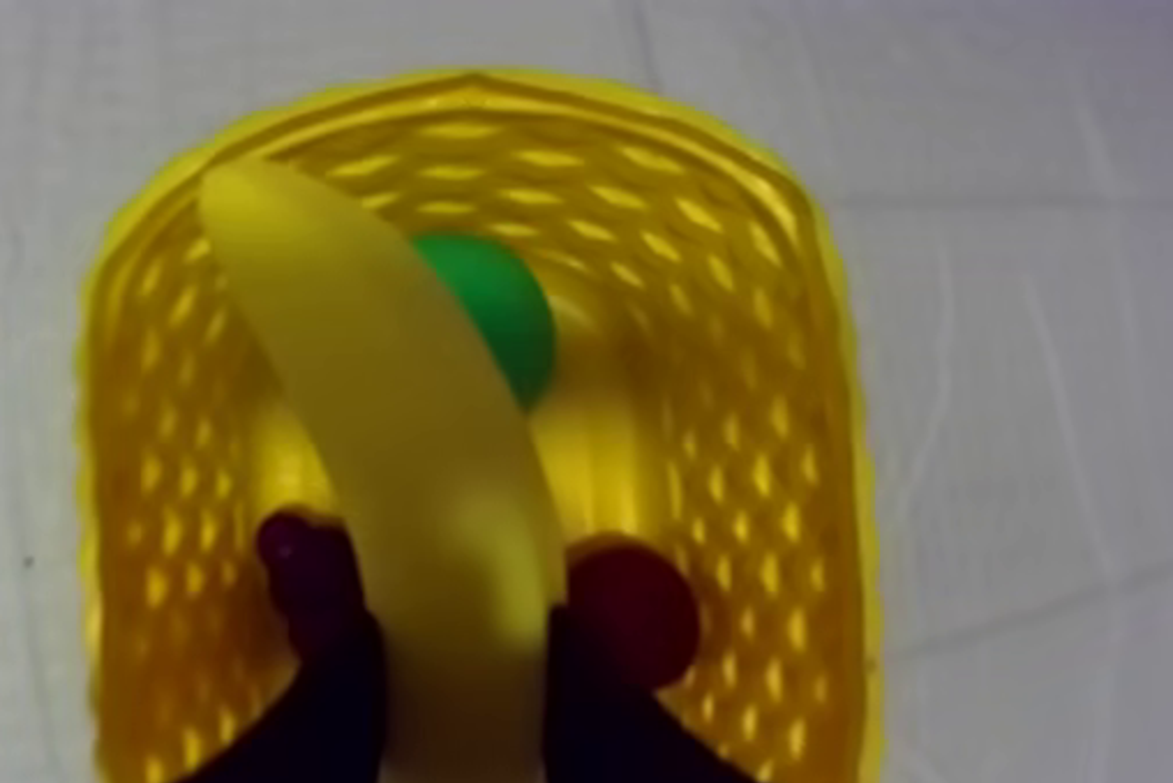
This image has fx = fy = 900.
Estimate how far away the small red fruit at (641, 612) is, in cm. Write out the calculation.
Actual size ≈ 4.4 cm
Endpoints: (592, 548), (684, 669)
Apparent size = √((684 - 592)² + (669 - 548)²) = 152 px
Depth = focal length × actual size / apparent size = 900 × 4.4 / 152 = 26.1 cm
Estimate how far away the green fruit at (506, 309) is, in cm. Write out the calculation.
Actual size ≈ 4.6 cm
Endpoints: (455, 233), (551, 375)
Apparent size = √((551 - 455)² + (375 - 233)²) = 171 px
Depth = focal length × actual size / apparent size = 900 × 4.6 / 171 = 24.2 cm
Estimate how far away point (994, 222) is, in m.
0.328
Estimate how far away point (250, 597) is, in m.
0.235
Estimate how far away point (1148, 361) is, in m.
0.332
